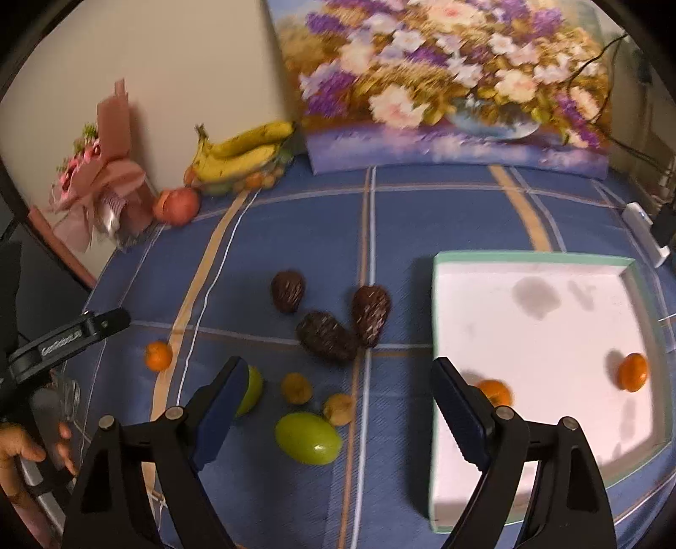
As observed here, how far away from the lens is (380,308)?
0.707 feet

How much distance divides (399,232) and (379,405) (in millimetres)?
186

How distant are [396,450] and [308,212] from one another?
30.0 centimetres

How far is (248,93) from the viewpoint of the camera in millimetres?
356

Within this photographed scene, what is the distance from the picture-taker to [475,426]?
64 millimetres

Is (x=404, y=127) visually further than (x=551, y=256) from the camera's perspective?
Yes

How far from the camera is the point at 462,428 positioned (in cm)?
7.3

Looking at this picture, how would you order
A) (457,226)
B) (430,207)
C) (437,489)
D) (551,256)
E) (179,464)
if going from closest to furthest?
(179,464) < (437,489) < (551,256) < (457,226) < (430,207)

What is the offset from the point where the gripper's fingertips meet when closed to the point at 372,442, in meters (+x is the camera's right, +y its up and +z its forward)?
(0.027, -0.081, 0.045)

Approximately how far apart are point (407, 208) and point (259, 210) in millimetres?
221

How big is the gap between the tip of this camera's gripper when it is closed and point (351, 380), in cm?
8.8

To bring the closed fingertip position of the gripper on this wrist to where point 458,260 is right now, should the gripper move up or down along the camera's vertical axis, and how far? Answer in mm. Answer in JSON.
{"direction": "up", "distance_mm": 64}

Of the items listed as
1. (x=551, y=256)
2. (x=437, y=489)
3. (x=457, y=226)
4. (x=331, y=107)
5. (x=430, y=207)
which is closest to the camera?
(x=437, y=489)

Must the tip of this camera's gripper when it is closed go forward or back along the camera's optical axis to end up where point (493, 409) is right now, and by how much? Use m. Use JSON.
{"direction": "back", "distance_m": 0.061}

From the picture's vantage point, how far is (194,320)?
28.3 centimetres

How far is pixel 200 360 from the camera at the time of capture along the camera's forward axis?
24.9 centimetres

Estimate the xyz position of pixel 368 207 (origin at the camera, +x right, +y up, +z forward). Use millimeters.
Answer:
(40, 106, 319)

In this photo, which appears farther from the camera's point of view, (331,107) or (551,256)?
(331,107)

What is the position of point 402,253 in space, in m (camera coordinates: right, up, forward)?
(0.069, 0.039, 0.266)

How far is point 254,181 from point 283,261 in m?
0.204

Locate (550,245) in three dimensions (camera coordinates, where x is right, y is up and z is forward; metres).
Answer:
(0.248, 0.053, 0.223)

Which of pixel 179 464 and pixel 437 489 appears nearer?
pixel 179 464

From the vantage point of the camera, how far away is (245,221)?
0.367 m

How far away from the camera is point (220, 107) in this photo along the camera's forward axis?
1.234ft

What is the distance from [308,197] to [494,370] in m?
0.322

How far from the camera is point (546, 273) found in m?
0.208

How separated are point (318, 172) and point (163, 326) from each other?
336mm
